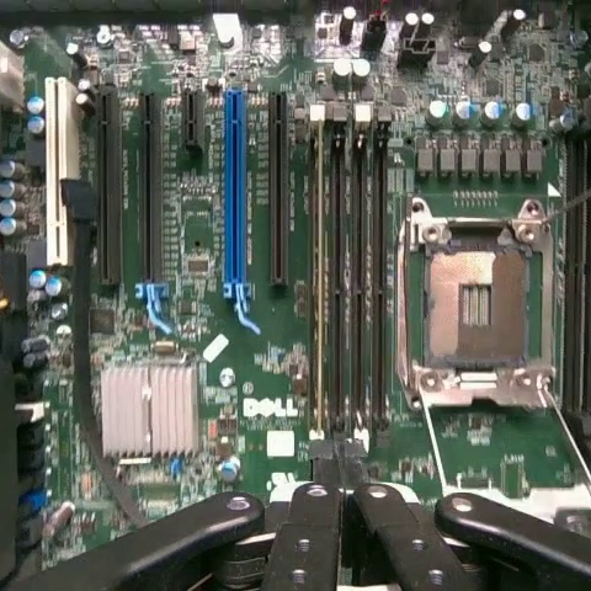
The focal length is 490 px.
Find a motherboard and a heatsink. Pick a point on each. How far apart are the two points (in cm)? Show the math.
Motherboard: pixel (346, 271), depth ≈ 23.6 cm
Heatsink: pixel (149, 400), depth ≈ 23.2 cm
Gap across the image ≈ 11.3 cm
Depth gap = 23.6 - 23.2 = 0.4 cm
Total distance = sqrt(gap across the image^2 + depth gap^2) = sqrt(11.3^2 + 0.4^2) = 11.3 cm
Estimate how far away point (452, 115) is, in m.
0.23
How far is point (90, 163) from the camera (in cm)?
23.5
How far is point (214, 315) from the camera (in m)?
0.24
